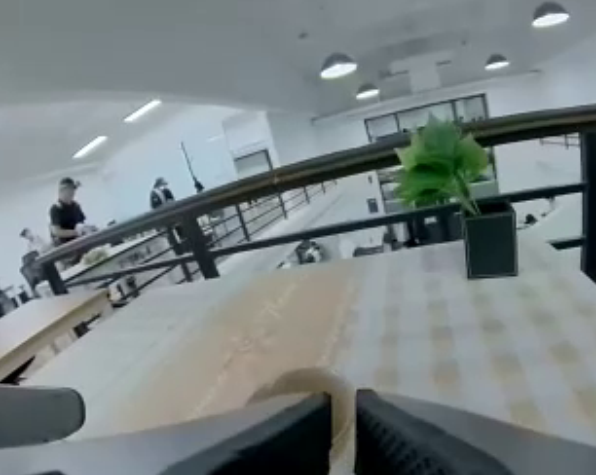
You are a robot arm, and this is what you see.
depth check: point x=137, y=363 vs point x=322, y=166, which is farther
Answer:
Point x=322, y=166 is deeper.
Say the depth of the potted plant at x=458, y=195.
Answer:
The potted plant at x=458, y=195 sits about 16.0 in away.
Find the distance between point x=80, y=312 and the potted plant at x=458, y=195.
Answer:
Best guess: 60.2 in.
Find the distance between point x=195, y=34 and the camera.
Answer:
I'd estimate 114.9 in.
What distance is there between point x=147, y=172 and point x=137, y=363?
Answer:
About 211.9 in.
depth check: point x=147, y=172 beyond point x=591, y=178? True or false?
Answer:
true
